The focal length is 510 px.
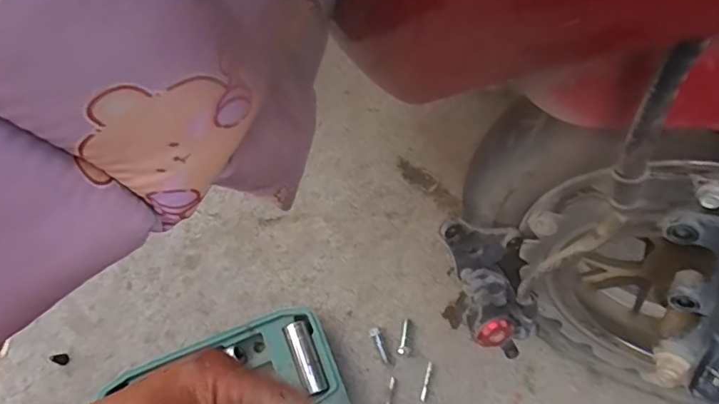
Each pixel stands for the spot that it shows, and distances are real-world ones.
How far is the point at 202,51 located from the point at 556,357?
0.547 metres

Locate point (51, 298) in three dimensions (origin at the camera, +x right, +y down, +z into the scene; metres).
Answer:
(-0.133, 0.042, 0.216)

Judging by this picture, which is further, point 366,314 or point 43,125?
point 366,314

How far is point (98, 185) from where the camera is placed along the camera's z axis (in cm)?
20.1

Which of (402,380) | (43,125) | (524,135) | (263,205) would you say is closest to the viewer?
(43,125)

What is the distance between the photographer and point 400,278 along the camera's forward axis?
0.626 m

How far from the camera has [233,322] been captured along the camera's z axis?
23.73 inches

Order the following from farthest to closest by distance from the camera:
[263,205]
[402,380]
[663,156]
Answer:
[263,205] → [402,380] → [663,156]

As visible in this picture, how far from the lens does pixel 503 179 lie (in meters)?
0.427

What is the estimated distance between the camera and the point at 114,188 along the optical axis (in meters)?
0.207

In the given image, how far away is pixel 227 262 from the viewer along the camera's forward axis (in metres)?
0.628

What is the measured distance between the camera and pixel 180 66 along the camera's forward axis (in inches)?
6.94

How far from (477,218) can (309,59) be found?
0.213m

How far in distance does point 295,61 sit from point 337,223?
307 mm

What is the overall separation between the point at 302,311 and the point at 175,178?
39.2cm

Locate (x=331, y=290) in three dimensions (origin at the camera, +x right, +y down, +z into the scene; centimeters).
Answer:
(-3.4, 10.8, 61.7)

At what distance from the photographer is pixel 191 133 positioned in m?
0.196

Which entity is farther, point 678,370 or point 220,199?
point 220,199

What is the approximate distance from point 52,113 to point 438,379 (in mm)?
512

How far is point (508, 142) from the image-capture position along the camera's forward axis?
410 mm

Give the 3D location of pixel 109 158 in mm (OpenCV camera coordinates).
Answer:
(-93, -16, 189)

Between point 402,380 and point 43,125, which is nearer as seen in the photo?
point 43,125

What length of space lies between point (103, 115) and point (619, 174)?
10.39 inches
